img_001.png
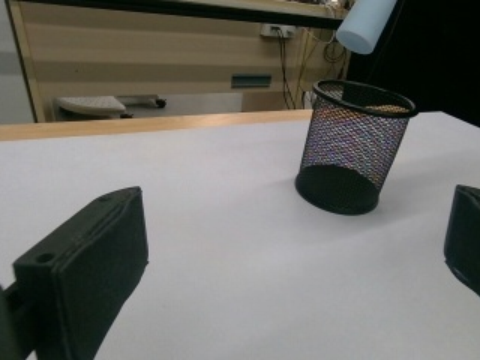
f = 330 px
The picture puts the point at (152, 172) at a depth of 316 millimeters.
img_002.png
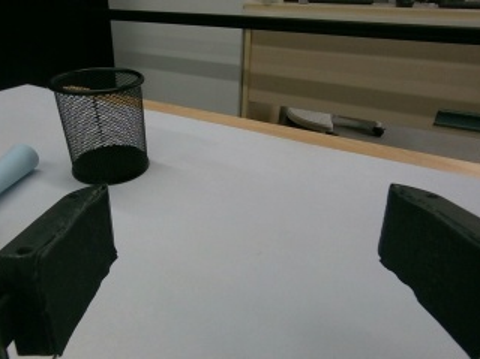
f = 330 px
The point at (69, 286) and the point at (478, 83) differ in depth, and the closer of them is the point at (69, 286).
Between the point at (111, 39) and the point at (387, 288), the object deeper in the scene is the point at (111, 39).
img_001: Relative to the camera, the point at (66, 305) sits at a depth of 58 millimeters.
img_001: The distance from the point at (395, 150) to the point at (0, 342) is 280 millimeters.
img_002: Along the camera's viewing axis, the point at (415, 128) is 1338 millimeters out.
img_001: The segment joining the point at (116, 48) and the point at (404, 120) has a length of 1260 millimeters.
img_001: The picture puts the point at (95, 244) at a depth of 67 millimeters.
